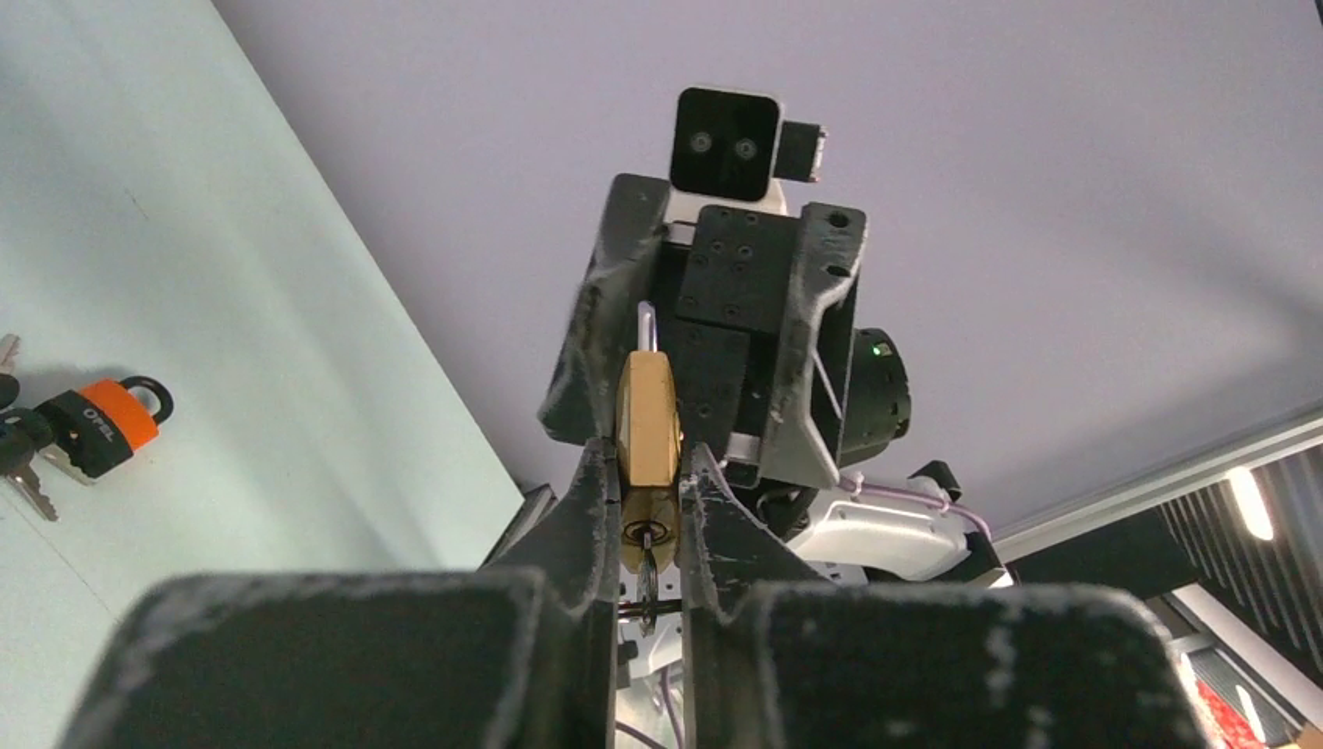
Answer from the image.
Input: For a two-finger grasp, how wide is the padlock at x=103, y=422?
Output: About 44 mm across.
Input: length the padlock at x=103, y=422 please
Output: About 70 mm.
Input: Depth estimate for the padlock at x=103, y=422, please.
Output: 356 mm from the camera.
